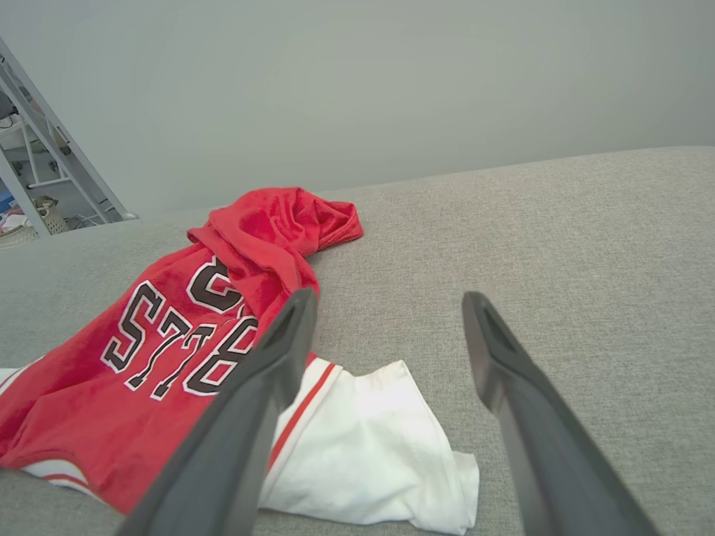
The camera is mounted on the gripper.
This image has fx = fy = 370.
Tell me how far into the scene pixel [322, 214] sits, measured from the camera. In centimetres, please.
The camera is 33.8 centimeters from pixel [322, 214].

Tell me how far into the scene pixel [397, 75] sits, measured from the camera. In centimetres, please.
The camera is 53.2 centimeters from pixel [397, 75].

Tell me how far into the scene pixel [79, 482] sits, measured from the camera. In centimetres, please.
The camera is 20.9 centimeters from pixel [79, 482].

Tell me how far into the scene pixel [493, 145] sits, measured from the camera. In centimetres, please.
The camera is 57.0 centimeters from pixel [493, 145].

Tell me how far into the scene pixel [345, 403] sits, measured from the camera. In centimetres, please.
The camera is 19.8 centimeters from pixel [345, 403].

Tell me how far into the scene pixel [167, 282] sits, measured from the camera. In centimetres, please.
The camera is 29.6 centimeters from pixel [167, 282].

